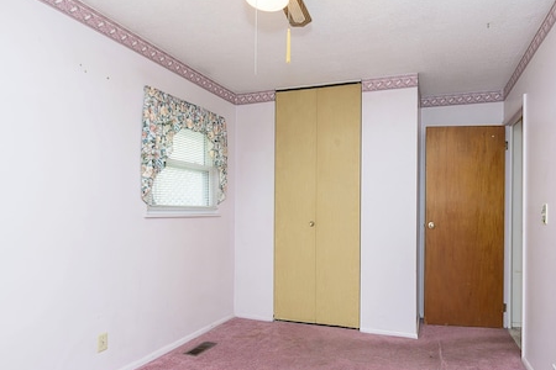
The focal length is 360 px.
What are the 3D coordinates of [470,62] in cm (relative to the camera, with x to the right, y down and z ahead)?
(157, -100, 279)

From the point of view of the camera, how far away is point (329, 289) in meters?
3.35

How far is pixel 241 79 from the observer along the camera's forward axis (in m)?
3.44

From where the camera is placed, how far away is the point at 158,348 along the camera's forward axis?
277 cm

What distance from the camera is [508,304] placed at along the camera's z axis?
3.20 m

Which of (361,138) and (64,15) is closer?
(64,15)

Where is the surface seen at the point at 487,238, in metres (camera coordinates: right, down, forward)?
(2.04, 0.52, 3.26)

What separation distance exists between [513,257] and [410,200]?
1.25 m

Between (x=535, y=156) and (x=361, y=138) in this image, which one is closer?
(x=535, y=156)

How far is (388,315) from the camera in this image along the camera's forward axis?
3.11 metres

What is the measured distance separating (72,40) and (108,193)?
0.93 metres

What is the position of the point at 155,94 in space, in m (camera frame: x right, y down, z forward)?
(-0.90, -0.67, 2.78)

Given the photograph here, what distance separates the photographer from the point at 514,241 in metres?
3.25

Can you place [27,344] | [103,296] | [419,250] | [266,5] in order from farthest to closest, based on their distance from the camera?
[419,250]
[103,296]
[27,344]
[266,5]

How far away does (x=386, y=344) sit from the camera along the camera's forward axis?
9.42 feet

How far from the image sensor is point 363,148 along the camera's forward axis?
10.8 ft

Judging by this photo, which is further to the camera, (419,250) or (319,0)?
(419,250)

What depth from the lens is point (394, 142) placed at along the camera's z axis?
315cm

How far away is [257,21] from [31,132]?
1.45m

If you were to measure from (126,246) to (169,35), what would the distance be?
4.93 ft

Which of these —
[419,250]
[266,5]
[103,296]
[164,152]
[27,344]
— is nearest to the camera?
[266,5]

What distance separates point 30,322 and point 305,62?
2526mm

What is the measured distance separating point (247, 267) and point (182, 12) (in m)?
2.43
